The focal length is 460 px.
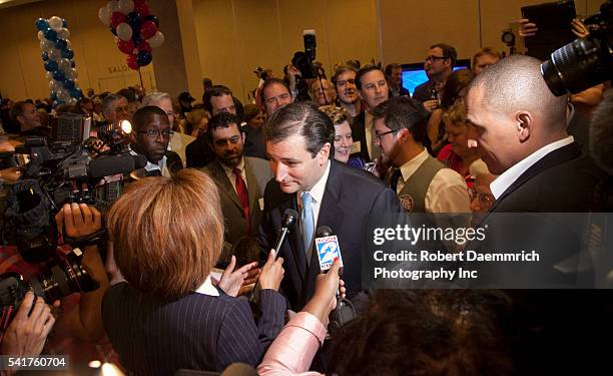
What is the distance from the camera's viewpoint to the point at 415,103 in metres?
2.27

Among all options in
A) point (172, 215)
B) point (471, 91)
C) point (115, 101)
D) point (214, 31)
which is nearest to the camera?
point (172, 215)

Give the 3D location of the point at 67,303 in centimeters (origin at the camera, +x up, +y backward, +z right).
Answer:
(-40, -160, -83)

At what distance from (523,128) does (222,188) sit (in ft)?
5.14

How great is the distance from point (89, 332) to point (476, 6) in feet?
19.6

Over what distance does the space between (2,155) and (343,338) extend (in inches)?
63.6

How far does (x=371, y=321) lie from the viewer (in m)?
0.68

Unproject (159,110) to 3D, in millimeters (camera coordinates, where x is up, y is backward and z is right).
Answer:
(475, -2848, -903)

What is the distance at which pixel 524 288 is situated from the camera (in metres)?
1.01

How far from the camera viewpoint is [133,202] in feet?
3.73

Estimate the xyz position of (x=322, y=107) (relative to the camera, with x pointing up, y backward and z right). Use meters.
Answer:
(0.42, -2.44, 0.08)

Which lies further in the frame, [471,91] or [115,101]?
[115,101]

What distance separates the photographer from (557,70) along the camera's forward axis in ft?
4.01

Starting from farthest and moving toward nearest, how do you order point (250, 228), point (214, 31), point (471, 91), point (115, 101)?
point (214, 31) → point (115, 101) → point (250, 228) → point (471, 91)

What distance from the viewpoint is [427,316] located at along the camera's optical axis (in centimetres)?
67

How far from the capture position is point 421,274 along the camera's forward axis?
4.49ft

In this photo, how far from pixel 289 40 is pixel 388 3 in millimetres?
4586

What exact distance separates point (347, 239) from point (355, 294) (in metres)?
0.20

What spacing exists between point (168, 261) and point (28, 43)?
47.6 ft

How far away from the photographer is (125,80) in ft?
40.9

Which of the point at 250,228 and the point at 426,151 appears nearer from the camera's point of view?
the point at 426,151

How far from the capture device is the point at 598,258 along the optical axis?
1037mm

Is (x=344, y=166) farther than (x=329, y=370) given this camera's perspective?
Yes
